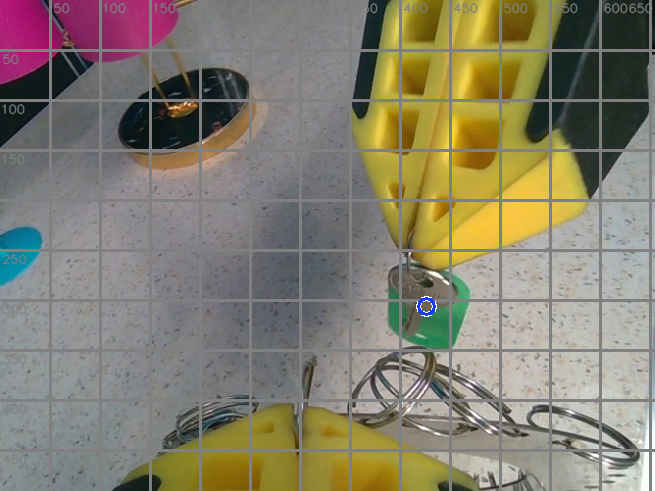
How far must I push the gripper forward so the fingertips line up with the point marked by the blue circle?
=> 3.7 cm.
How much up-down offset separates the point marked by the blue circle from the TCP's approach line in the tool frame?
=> 0.9 cm up.
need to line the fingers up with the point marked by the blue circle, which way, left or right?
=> Right.
